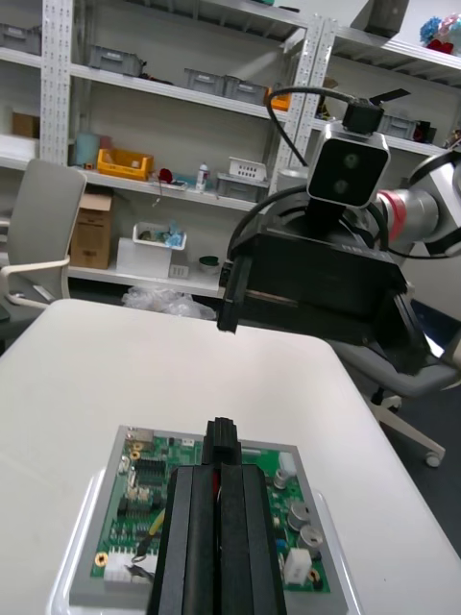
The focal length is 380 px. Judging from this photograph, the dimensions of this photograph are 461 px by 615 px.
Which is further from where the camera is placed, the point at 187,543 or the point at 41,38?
the point at 41,38

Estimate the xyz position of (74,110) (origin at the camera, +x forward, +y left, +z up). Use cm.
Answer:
(237.7, 97.2, 124.3)

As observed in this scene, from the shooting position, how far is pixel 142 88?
6.977 feet

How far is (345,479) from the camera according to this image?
58.5cm

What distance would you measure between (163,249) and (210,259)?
0.46 metres

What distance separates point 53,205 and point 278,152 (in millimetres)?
1608

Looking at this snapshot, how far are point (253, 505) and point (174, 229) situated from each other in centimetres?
265.1

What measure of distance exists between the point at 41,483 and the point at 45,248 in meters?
1.05

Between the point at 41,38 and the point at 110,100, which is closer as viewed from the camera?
the point at 41,38

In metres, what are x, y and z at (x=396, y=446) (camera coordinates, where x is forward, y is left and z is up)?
(1.731, -0.782, -0.651)

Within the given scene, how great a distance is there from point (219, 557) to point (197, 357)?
75.1 centimetres

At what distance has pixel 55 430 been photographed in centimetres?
55.4

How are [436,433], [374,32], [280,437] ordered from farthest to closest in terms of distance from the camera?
[374,32] > [436,433] > [280,437]

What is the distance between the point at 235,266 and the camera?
0.25m

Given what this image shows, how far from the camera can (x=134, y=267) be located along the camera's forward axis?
103.28 inches

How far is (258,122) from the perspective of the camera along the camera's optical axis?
2676 millimetres

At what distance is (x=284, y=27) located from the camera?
2239 mm

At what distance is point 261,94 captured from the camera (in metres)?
2.26

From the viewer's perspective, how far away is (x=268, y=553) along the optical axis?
0.272 ft

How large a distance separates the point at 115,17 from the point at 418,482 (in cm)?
309.4

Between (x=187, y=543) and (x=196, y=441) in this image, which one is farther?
(x=196, y=441)

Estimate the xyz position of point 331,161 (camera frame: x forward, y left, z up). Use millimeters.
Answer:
(234, -65, 90)

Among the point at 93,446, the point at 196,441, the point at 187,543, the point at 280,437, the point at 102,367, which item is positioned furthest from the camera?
the point at 102,367
